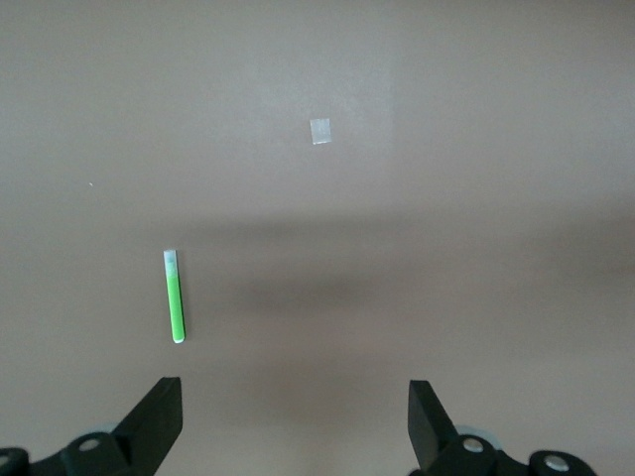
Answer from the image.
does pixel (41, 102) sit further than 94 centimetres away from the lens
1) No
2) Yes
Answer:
1
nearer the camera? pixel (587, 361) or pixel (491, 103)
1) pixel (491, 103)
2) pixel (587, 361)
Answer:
1
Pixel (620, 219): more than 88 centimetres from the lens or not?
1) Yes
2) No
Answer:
2
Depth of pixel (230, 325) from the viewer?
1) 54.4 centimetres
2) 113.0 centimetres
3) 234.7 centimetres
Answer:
1
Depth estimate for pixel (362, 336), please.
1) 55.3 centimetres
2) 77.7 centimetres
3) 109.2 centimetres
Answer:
1
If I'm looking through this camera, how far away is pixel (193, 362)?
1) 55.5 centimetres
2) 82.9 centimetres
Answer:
1
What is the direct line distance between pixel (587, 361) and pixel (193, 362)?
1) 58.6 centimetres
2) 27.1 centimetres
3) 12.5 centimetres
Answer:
1
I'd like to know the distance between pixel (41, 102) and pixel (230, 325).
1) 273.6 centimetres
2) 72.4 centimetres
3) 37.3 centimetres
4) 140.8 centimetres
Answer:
3
